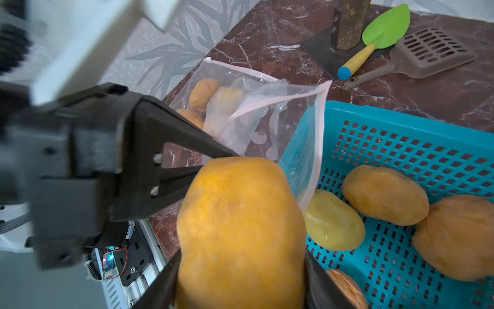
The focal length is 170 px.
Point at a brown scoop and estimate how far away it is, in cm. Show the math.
Location: (426, 53)
Endpoints: (399, 39), (413, 77)
Size in pixels = sqrt((413 - 399)^2 + (77 - 39)^2) = 40 px
True size ≈ 7.6 cm
Depth = focal length * true size / size in pixels = 170 * 7.6 / 40 = 32.3 cm
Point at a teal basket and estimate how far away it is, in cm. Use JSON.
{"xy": [443, 155], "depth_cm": 19.4}
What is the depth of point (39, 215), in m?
0.064
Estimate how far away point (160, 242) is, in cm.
35.2
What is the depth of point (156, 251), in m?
0.347
